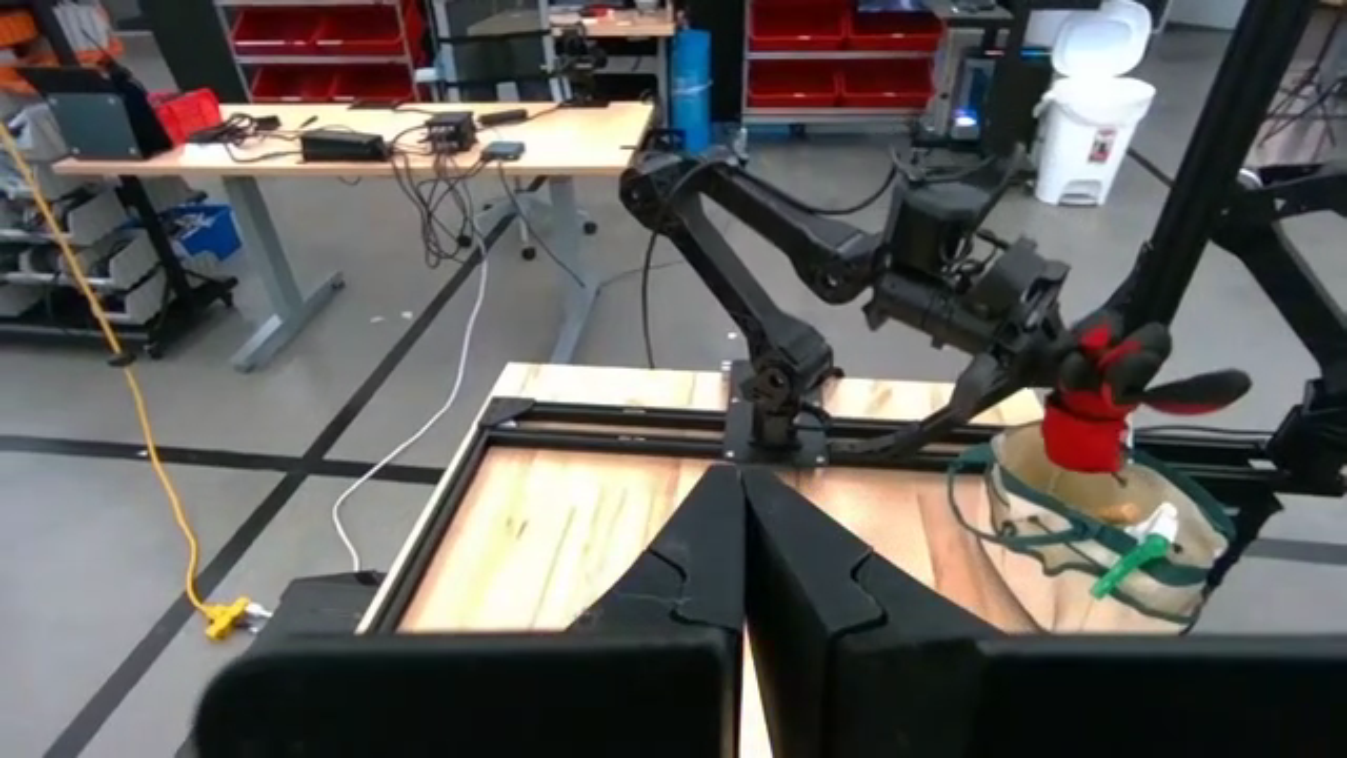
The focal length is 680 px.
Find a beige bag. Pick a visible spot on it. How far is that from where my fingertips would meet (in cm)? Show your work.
Where the fingertips would meet: at (742, 504), depth: about 11.0 cm
Beige bag: at (1063, 512), depth: about 58.0 cm
Forward = object depth - fingertip depth = 58.0 - 11.0 = 47.0 cm
Right of the fingertips: about 32.0 cm
Down from the fingertips: about 9.0 cm
Total distance = sqrt(forward^2 + right^2 + down^2) = sqrt(47.0^2 + 32.0^2 + 9.0^2) = 57.6 cm
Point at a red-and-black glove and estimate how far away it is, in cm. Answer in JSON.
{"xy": [1116, 361], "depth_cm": 54.1}
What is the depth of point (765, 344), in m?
0.777
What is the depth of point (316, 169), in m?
2.035
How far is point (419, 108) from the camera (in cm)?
238.4
